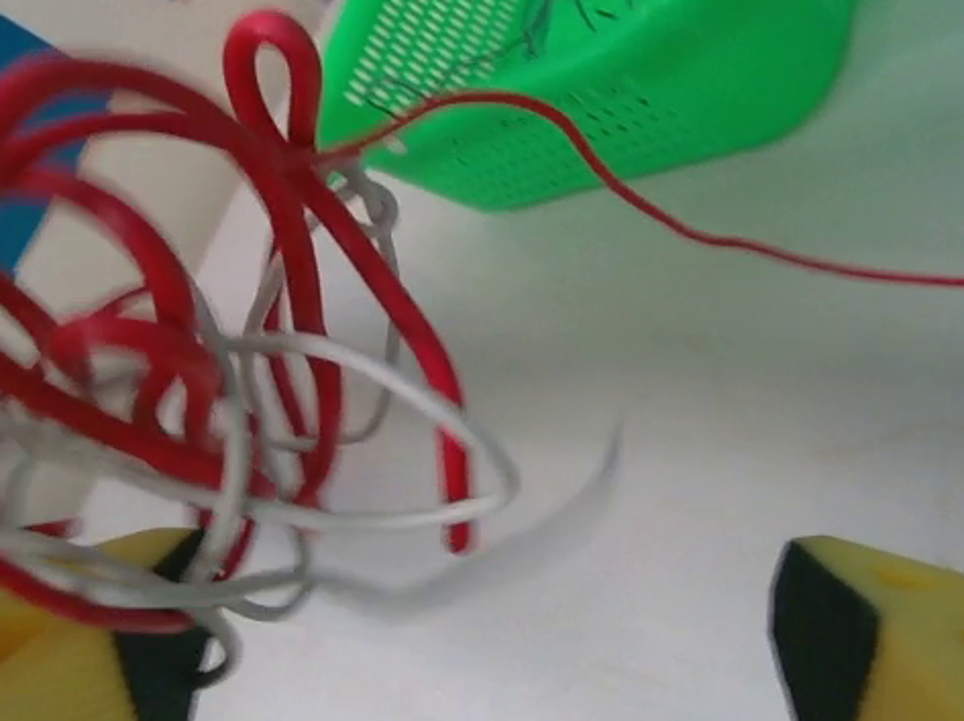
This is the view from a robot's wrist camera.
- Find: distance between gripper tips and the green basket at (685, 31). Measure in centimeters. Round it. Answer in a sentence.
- The separation between the fingertips and the green basket at (685, 31) measures 18 centimeters.
